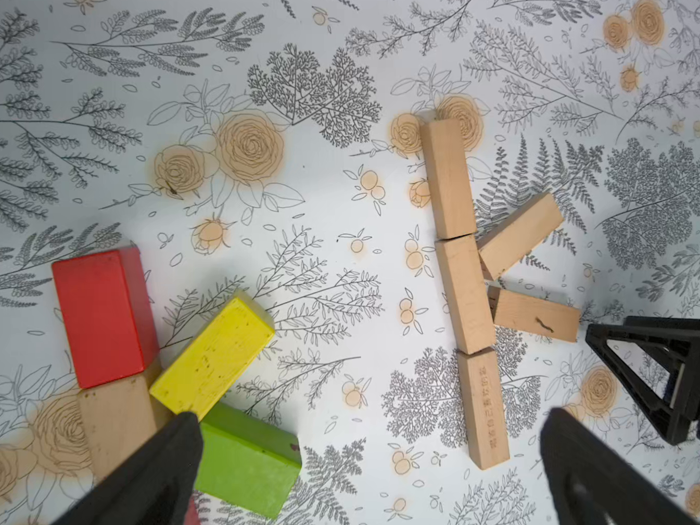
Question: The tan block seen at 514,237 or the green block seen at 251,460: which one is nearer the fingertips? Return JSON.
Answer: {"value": "green block"}

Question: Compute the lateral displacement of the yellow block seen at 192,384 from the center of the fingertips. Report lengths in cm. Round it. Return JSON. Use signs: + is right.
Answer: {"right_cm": -9}

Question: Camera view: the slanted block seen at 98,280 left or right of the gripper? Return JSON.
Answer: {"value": "left"}

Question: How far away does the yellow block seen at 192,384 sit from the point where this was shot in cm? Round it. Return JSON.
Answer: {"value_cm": 18}

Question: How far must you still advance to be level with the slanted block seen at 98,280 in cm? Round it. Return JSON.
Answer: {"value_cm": 8}

